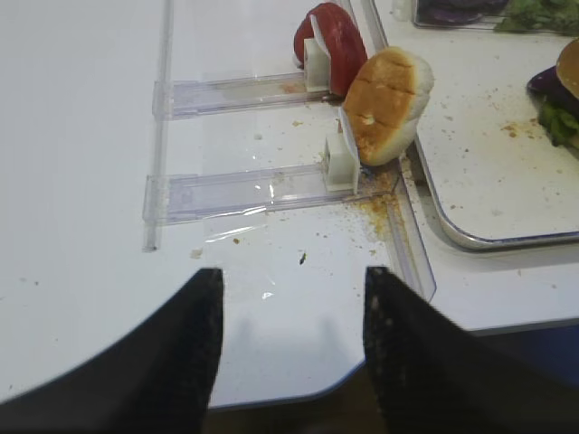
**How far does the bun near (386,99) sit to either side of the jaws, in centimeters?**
7 cm to the right

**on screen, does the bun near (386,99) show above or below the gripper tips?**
above

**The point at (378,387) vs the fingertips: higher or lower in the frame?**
lower

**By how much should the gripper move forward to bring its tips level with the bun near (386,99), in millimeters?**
231 mm

